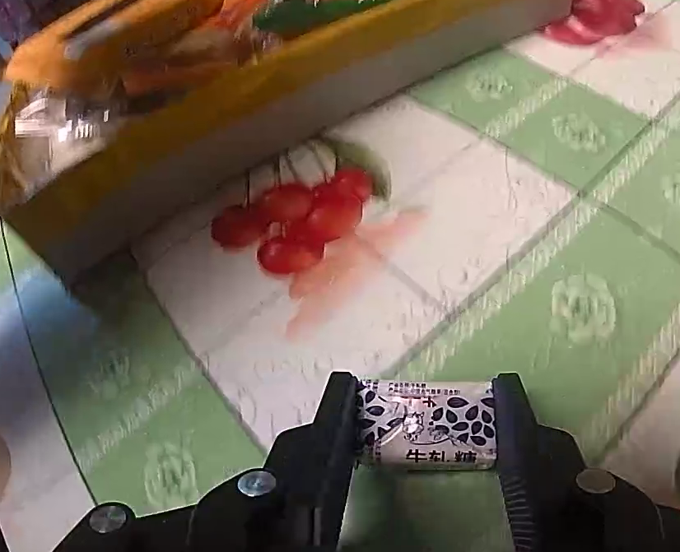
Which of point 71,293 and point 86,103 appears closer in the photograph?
point 71,293

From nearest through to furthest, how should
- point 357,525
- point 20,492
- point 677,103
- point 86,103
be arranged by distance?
1. point 357,525
2. point 20,492
3. point 677,103
4. point 86,103

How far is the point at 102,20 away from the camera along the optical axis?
20.4 centimetres

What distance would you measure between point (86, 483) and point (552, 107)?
0.756 ft

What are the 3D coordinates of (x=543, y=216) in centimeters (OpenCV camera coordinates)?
(6.9, -2.0, 16.3)

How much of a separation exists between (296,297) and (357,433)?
2.47 inches

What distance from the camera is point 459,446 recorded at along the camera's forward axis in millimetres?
117

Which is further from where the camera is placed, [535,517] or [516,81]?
[516,81]

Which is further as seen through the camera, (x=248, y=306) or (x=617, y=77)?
(x=617, y=77)

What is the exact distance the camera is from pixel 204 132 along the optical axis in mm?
177

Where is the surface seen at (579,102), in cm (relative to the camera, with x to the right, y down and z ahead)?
(10.1, -7.5, 19.2)

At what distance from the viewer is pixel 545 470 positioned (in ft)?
0.27

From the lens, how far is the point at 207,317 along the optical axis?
6.71 inches

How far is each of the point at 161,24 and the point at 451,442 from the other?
217mm

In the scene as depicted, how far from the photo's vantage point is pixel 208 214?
7.81 inches

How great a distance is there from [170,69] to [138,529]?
0.20 m

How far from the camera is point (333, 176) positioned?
195 mm

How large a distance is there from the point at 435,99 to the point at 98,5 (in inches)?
7.41

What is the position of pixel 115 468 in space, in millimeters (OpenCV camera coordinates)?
(-75, 62, 146)

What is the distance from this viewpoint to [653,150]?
16.9cm

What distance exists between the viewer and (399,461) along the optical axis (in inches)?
4.63

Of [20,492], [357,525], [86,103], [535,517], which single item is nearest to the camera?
[535,517]
